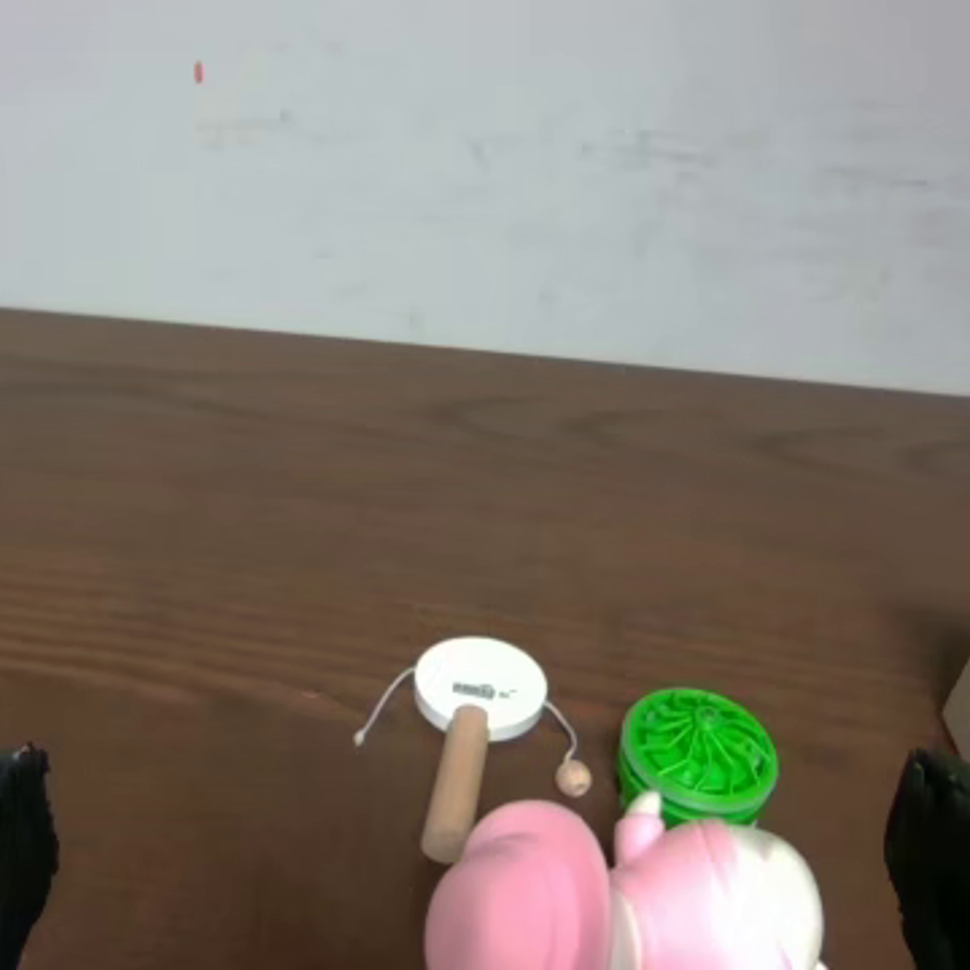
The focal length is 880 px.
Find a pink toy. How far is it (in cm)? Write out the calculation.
Pixel: (701, 903)
Opposite edges: (443, 881), (812, 881)
Size in the image = 812 − 443 = 369 px
Physical size ≈ 9.9 cm
Depth = focal length × physical size / size in the image = 880 × 9.9 / 369 = 23.6 cm
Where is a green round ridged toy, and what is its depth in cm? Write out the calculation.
Pixel: (696, 745)
Opposite edges: (621, 755), (774, 755)
Size in the image = 774 − 621 = 153 px
Physical size ≈ 5.2 cm
Depth = focal length × physical size / size in the image = 880 × 5.2 / 153 = 29.9 cm
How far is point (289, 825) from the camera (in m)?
0.282
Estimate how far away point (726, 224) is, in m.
0.552
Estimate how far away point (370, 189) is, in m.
0.561
